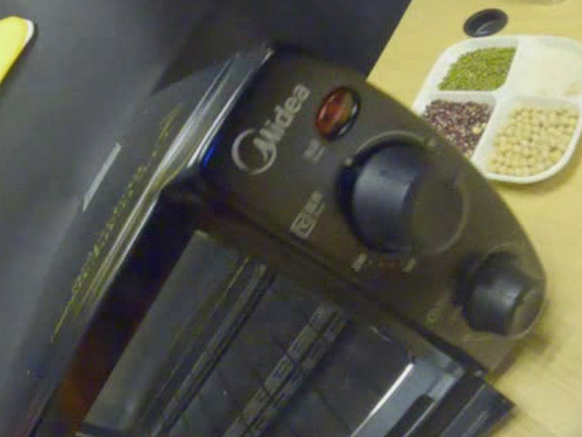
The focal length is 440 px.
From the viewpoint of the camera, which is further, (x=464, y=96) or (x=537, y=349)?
(x=464, y=96)

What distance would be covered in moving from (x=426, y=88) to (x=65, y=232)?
0.43 meters

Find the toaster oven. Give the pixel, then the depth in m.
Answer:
(352,216), 0.131 m

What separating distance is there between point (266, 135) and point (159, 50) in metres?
0.47

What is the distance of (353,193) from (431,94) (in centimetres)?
30.3

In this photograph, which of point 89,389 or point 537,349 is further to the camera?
point 537,349

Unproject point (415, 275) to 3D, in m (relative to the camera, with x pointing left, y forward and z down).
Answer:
(-0.043, 0.148, 0.020)

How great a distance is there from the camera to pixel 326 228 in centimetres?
12.8

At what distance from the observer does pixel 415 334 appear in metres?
0.16

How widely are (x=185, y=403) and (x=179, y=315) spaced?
8.8 centimetres

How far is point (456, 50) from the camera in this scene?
1.266 feet

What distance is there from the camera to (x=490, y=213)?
15.7 centimetres

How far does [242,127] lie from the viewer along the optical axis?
4.40 inches

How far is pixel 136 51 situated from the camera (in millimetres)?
493

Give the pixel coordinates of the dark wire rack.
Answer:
[262,360]

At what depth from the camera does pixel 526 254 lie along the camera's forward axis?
17.5 cm

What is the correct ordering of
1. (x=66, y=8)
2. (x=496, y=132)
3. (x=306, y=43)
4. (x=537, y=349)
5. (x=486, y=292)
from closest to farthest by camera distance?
(x=486, y=292) → (x=537, y=349) → (x=496, y=132) → (x=66, y=8) → (x=306, y=43)

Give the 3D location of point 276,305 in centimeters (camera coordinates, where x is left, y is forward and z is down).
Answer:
(1.0, 33.2, 7.5)

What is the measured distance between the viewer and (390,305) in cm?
14.8
